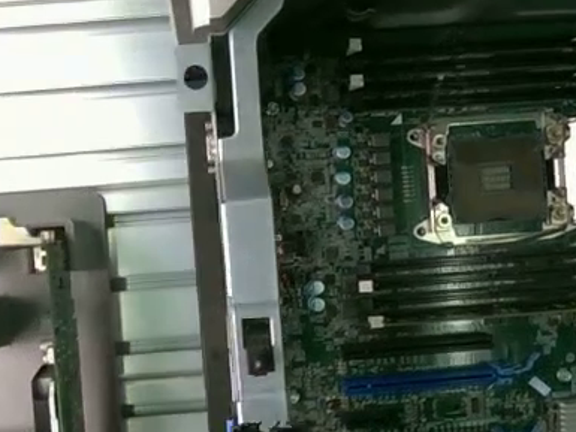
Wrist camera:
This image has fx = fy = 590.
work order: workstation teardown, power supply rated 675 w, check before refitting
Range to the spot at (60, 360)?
approximately 10.8 inches
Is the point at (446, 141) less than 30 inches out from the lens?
yes
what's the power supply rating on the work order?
675 w
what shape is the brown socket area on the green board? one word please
square
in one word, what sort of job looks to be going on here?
disassembly
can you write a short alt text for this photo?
a green circuit board with a square socket and long slots sits inside an open metal computer case.
